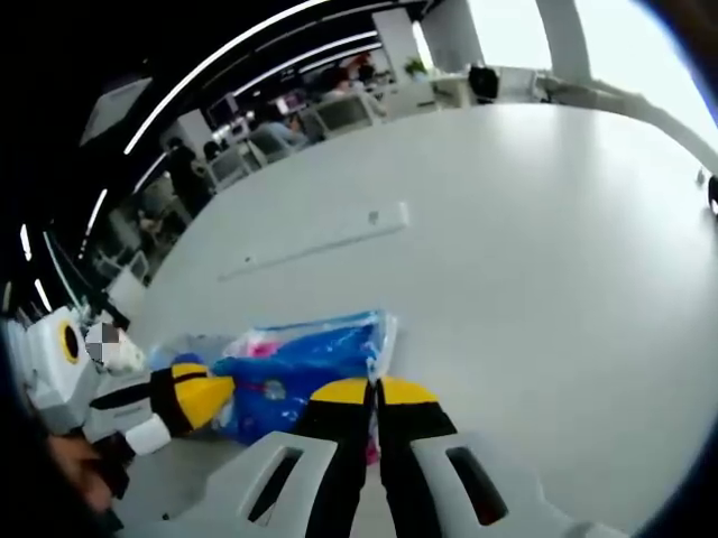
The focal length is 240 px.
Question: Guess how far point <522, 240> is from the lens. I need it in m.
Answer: 0.195 meters.

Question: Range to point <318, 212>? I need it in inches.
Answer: 13.8 inches.

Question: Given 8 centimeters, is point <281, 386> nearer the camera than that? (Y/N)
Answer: N.

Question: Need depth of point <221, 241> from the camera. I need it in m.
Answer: 0.428 meters.

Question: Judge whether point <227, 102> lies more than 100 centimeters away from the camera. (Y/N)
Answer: Y.

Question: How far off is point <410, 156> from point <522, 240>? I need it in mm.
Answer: 284 millimeters.

